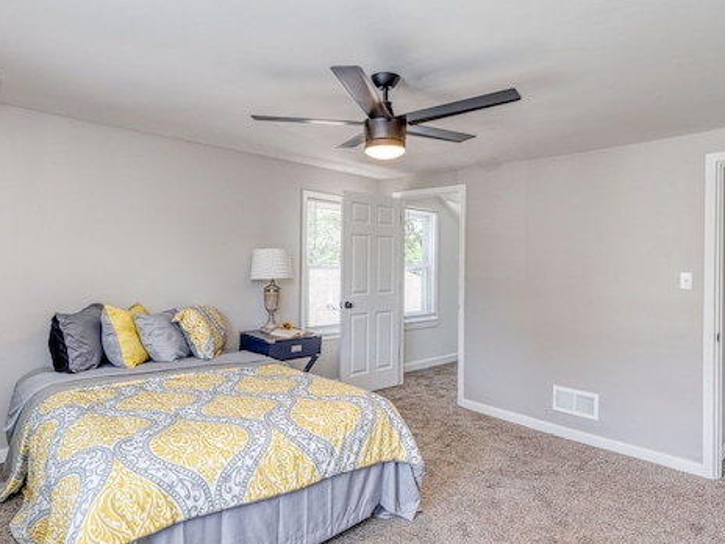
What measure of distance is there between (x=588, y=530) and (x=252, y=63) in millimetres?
2915

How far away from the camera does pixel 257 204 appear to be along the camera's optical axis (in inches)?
176

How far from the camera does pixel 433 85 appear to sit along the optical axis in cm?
261

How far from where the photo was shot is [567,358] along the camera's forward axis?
4.02 meters

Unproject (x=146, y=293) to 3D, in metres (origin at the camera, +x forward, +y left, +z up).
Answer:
(3.81, 1.66, -0.16)

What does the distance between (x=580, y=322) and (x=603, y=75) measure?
2.12 meters

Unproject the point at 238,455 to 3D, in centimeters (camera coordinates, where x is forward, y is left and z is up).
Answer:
(205, 51, -76)

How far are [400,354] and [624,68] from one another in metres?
3.73

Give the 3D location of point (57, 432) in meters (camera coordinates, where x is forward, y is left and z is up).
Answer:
(2.14, 1.31, -0.68)

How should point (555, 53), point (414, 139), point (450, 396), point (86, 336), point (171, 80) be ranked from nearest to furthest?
point (555, 53), point (171, 80), point (86, 336), point (414, 139), point (450, 396)

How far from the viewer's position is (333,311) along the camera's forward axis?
5141 millimetres

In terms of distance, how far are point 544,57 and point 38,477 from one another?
2.94m

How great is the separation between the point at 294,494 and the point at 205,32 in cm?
206

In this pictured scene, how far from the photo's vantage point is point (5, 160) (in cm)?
321

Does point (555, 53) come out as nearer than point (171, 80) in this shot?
Yes

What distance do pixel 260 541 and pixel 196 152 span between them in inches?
119

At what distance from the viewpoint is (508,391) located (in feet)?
14.5

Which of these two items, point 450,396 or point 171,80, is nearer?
point 171,80

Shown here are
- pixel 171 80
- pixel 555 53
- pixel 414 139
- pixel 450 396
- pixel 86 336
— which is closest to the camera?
pixel 555 53

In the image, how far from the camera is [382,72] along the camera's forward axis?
2.41 metres

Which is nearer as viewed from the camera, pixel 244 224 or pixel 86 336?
pixel 86 336

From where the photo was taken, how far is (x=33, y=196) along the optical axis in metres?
3.32

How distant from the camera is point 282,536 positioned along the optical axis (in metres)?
2.21
